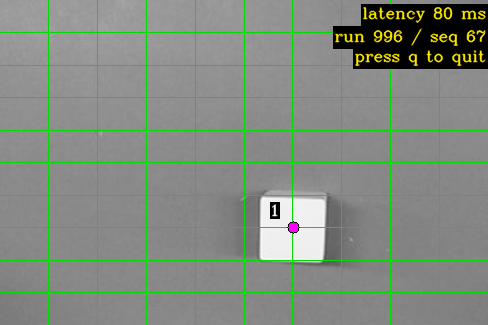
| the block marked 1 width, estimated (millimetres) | 56 |
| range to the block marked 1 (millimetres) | 556 |
